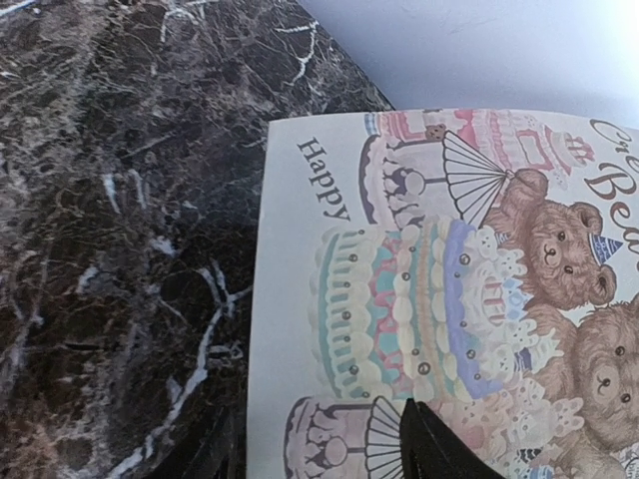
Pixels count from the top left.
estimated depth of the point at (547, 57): 388 millimeters
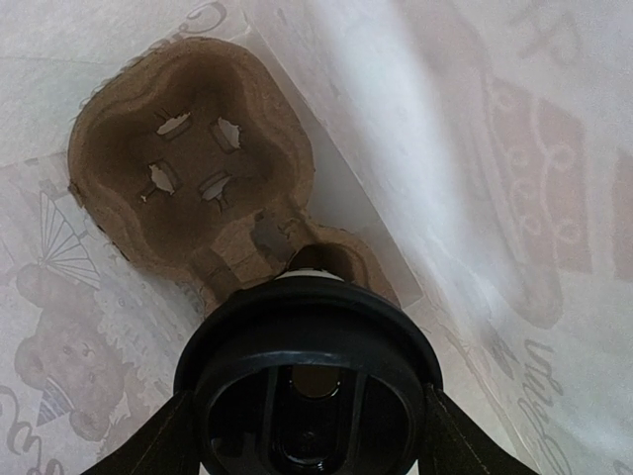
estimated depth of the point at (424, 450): 69 millimeters
